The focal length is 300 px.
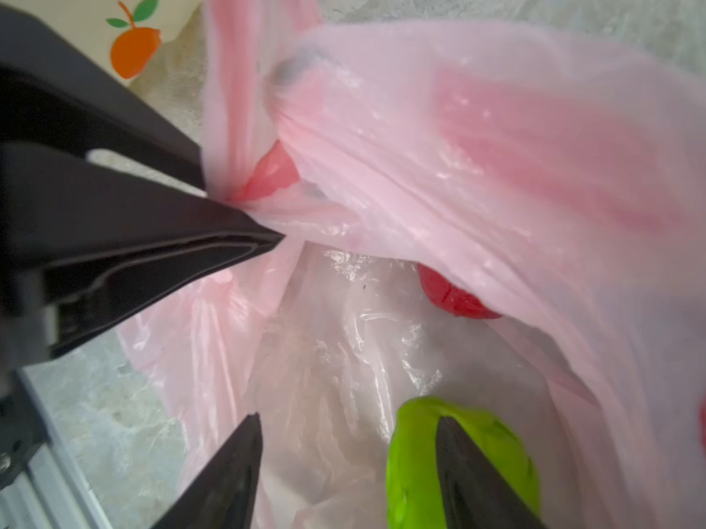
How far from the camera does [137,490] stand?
22.4 centimetres

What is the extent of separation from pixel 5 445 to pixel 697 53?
566 mm

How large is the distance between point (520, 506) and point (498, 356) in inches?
5.09

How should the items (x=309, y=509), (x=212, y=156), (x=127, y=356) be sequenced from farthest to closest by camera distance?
(x=127, y=356) > (x=309, y=509) > (x=212, y=156)

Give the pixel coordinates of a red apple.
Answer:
[452,297]

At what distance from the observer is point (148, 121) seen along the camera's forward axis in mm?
78

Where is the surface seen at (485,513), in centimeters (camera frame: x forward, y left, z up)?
(6.2, -2.8, -4.9)

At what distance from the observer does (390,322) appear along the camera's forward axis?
195mm

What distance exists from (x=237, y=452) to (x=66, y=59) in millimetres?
94

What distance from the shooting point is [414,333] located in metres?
0.190

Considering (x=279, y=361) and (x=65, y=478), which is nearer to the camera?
(x=279, y=361)

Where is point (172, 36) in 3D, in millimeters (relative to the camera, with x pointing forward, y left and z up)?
(240, 145, 171)

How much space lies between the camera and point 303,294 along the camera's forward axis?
0.695 ft

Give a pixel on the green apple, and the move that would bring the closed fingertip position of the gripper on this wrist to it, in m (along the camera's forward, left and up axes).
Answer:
(411,452), offset (0.048, -0.027, -0.034)

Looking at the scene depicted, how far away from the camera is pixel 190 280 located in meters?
0.109

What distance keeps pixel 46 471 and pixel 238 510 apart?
296mm

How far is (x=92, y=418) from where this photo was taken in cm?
24.4

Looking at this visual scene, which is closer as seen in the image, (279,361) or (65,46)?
(65,46)

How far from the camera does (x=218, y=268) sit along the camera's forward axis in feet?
0.377
